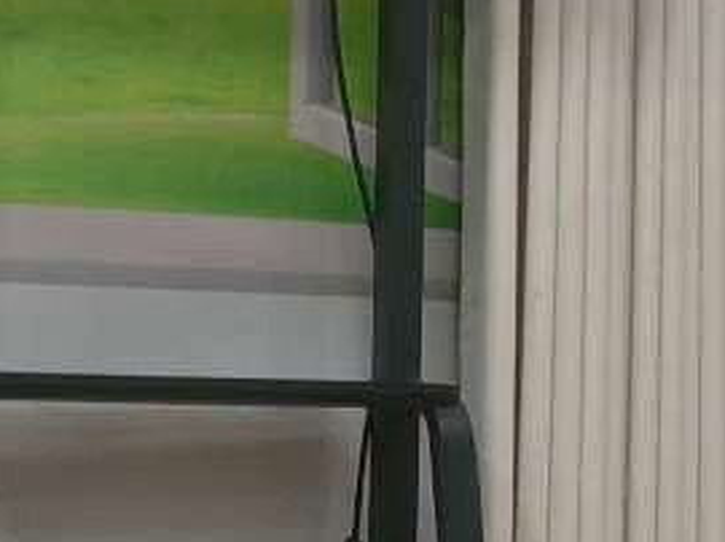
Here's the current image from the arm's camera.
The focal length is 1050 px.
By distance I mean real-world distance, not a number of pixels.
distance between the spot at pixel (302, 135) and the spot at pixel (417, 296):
0.8 feet
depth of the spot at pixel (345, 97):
4.1 feet
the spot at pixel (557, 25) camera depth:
4.0 feet
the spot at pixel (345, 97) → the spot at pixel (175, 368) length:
1.2 feet
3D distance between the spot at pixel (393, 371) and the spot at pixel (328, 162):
0.9 feet
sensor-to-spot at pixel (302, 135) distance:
4.1 feet
